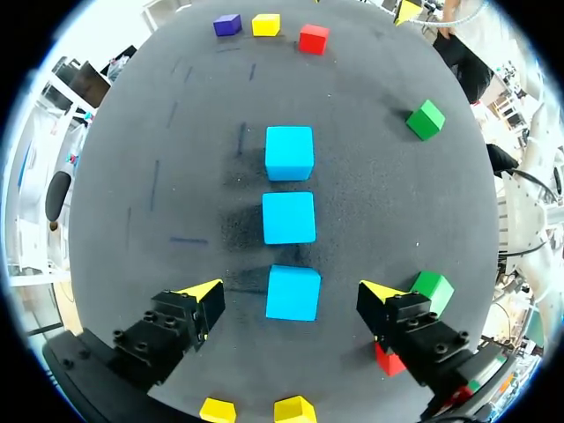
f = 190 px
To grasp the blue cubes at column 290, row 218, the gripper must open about 3.0 centimetres.
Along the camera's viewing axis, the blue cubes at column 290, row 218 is 10.7 centimetres out.
